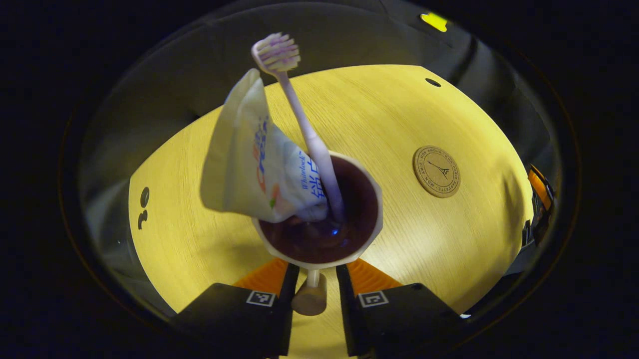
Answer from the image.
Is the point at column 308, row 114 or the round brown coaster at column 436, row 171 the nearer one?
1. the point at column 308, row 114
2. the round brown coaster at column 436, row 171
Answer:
2
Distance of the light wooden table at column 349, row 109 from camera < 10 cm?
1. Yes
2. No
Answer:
2
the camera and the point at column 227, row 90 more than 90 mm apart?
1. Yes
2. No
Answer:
1
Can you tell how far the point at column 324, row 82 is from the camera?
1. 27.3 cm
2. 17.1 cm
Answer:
1
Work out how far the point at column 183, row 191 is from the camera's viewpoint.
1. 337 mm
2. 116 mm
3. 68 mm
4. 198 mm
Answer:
4
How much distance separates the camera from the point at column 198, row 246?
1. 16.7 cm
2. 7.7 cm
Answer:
1
